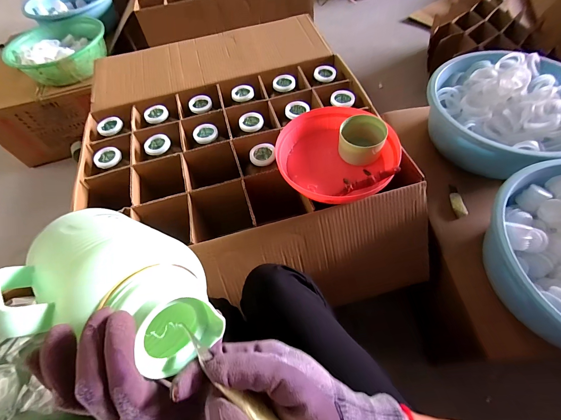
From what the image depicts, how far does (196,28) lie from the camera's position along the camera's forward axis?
108.0 cm

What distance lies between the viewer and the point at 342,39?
1681 mm

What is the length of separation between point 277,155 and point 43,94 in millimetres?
1057

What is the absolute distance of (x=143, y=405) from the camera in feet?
0.610

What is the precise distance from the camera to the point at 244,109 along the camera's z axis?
69.9 centimetres

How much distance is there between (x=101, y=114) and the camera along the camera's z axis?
724 millimetres

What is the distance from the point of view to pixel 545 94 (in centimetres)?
64.9

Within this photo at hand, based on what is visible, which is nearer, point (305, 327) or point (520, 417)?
point (305, 327)

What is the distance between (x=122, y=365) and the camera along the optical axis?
0.175m

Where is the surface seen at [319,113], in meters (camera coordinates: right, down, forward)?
(0.087, -0.214, 0.607)

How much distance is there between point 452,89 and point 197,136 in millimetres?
652

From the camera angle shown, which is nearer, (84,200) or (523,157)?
(523,157)

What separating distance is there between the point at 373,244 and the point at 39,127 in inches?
52.28

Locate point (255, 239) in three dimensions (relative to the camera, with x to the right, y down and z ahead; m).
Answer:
(-0.045, 0.055, 0.508)

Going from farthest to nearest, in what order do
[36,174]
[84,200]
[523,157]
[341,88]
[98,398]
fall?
[36,174] → [341,88] → [84,200] → [523,157] → [98,398]

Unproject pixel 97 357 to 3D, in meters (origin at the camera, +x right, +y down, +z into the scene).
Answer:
(-0.117, 0.094, 0.175)

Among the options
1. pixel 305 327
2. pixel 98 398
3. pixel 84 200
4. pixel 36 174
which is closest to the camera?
pixel 98 398

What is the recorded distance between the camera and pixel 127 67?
0.789 m

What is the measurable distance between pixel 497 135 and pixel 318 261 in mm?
573

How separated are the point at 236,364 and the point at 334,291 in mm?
692

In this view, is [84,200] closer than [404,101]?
Yes

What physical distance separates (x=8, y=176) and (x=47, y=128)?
0.266 meters

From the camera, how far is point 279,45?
805 mm
